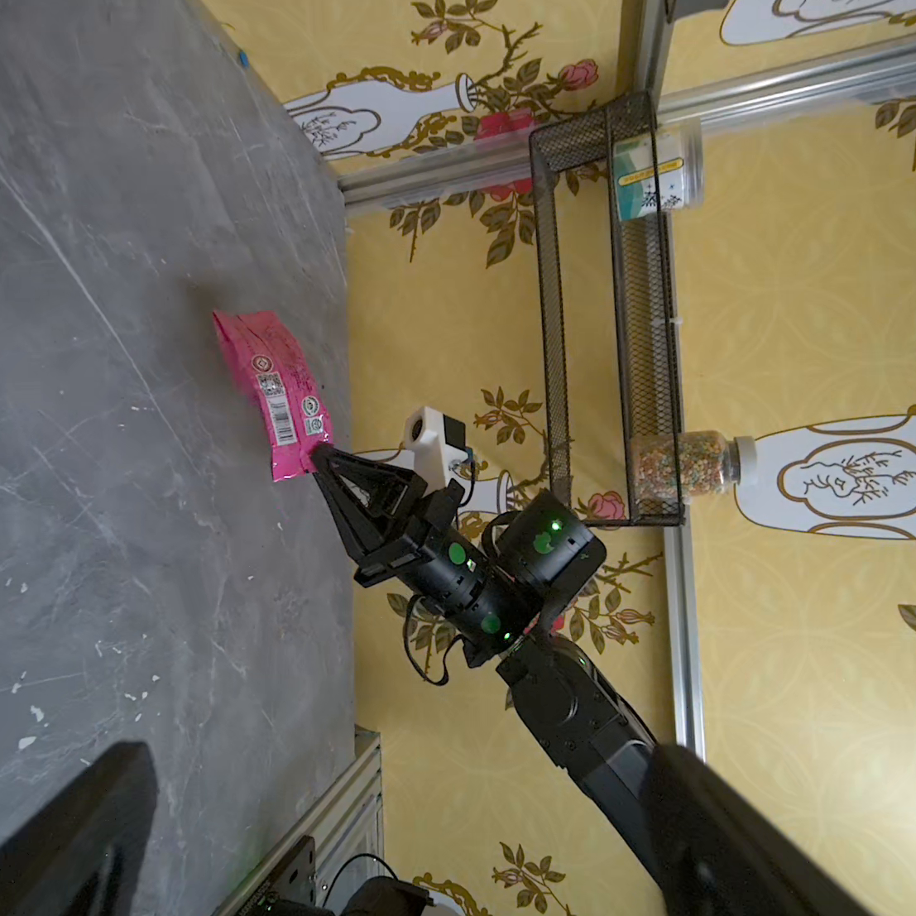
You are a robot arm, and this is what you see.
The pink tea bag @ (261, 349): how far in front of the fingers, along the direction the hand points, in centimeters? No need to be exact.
33 cm from the fingertips.
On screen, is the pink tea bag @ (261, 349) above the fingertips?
Yes.
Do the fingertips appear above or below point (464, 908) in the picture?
In the picture, the fingertips are above point (464, 908).
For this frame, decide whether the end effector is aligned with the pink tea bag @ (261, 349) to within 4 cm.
No.
